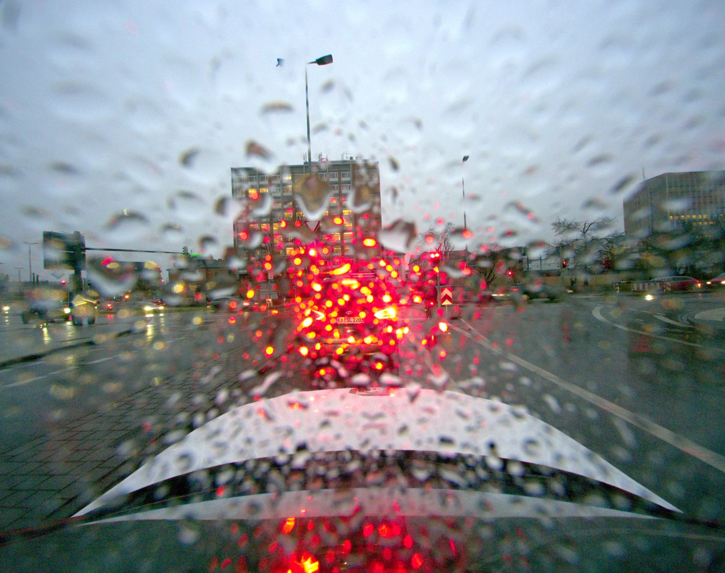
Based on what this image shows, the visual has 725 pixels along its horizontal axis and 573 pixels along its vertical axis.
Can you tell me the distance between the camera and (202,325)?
5449 centimetres

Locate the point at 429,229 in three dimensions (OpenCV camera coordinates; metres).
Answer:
(3.53, -3.10, 15.50)

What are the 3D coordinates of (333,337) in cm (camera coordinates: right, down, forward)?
(-60, 91, 474)

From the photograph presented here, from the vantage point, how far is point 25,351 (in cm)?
829

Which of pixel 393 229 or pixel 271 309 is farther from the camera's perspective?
pixel 271 309

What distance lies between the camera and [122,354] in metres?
7.26

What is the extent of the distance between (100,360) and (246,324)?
2217 centimetres

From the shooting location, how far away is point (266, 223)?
12066 mm

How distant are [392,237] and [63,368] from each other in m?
13.5

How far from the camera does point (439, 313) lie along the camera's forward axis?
1237 cm

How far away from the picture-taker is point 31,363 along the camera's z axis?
6834mm

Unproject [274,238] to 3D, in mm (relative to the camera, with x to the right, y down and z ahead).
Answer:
(-4217, -2084, 12316)

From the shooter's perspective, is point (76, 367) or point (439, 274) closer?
point (76, 367)

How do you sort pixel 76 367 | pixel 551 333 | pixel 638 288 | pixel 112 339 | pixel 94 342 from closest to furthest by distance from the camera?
1. pixel 76 367
2. pixel 551 333
3. pixel 94 342
4. pixel 112 339
5. pixel 638 288

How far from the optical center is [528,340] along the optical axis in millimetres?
7214

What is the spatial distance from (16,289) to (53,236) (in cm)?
5685

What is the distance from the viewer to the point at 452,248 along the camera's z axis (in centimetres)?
1231

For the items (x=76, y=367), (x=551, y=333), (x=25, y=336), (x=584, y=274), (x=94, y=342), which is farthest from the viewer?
(x=584, y=274)

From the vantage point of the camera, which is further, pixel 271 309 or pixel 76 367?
pixel 271 309

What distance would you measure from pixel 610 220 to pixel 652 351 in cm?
5009

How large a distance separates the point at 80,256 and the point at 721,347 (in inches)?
1169

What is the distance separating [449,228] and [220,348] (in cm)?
1262

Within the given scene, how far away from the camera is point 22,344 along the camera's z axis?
1030 cm
